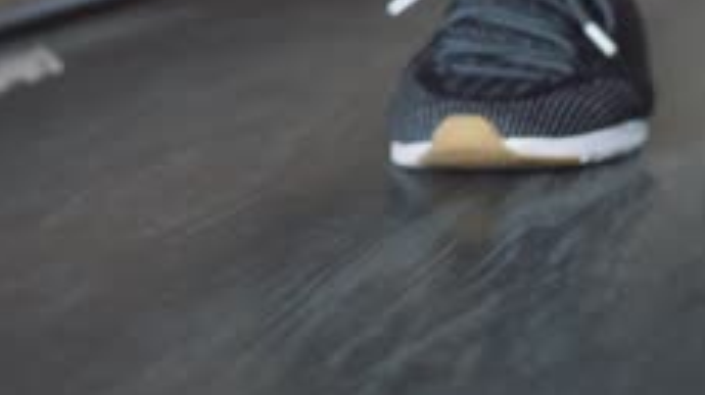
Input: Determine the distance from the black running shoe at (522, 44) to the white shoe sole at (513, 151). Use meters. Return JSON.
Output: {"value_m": 0.049}
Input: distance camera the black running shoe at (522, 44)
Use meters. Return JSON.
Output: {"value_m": 1.074}
